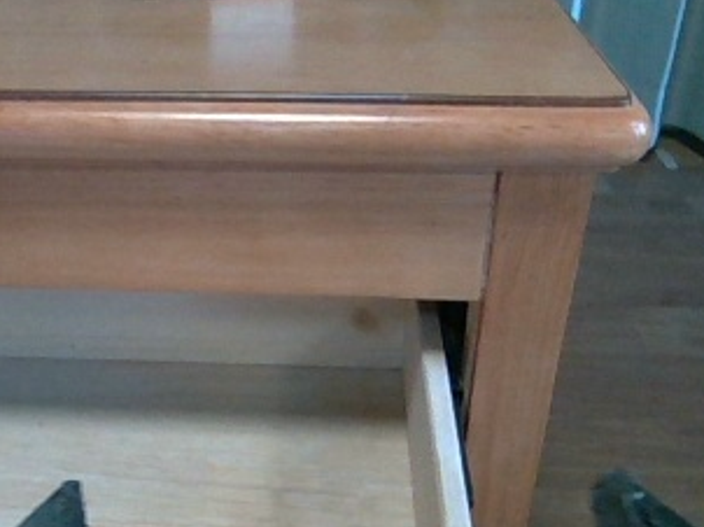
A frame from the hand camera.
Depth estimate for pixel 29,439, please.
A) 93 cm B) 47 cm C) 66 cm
B)
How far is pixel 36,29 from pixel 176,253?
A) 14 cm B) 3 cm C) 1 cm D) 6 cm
A)
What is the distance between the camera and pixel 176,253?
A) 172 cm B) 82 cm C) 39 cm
C)
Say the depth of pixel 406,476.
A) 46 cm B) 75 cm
A)
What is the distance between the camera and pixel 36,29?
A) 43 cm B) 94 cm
A)
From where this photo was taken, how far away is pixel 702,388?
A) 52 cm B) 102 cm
B)
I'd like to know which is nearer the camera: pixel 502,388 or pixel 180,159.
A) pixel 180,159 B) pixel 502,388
A)
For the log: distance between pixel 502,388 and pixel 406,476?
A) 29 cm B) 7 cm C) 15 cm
B)
